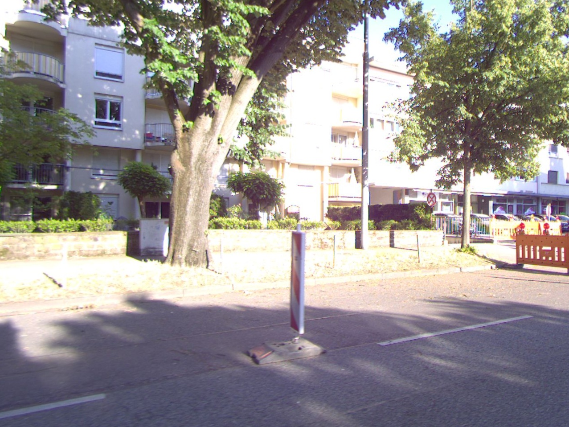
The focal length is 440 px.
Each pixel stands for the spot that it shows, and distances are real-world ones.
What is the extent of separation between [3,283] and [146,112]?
19.7 metres

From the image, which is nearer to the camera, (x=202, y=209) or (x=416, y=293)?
(x=416, y=293)

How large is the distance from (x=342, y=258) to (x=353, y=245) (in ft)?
12.2

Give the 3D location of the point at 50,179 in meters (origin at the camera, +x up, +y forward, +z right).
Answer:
(1.79, 25.36, -12.60)

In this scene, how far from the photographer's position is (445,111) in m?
14.5

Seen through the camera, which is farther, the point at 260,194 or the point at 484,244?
the point at 260,194

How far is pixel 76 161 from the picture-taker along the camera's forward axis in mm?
25495

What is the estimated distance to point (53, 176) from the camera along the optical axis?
25.4 m

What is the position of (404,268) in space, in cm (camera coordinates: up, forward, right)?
(-144, 1178, 331)

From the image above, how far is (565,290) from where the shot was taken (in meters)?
8.39

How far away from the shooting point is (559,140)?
13343 mm

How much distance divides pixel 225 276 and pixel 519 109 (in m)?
11.1

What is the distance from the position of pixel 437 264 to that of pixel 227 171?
1903 cm

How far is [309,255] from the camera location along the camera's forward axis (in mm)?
4673

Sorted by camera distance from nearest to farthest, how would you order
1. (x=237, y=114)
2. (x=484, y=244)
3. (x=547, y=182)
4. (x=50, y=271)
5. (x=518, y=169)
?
(x=50, y=271), (x=237, y=114), (x=518, y=169), (x=484, y=244), (x=547, y=182)

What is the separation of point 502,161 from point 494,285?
901 centimetres

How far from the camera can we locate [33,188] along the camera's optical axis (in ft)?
82.0

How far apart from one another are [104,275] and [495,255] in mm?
11916

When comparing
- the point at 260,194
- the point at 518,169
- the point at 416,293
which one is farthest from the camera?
the point at 260,194

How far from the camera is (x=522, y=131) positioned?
16436mm

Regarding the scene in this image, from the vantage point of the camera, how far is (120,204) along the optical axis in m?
26.5

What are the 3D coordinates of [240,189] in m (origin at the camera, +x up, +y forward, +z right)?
(1.40, 26.96, -2.58)

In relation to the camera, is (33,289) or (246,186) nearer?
(33,289)
